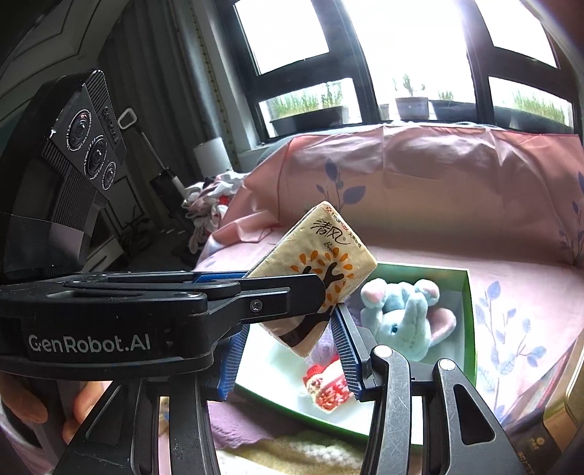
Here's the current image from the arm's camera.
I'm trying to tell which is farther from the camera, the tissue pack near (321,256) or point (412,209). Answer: point (412,209)
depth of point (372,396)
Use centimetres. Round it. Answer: roughly 6cm
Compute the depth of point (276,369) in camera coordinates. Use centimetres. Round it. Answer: roughly 25cm
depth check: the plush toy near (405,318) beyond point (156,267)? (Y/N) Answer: N
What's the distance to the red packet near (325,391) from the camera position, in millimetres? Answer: roughly 175mm
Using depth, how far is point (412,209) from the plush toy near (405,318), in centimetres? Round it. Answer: roughly 27cm
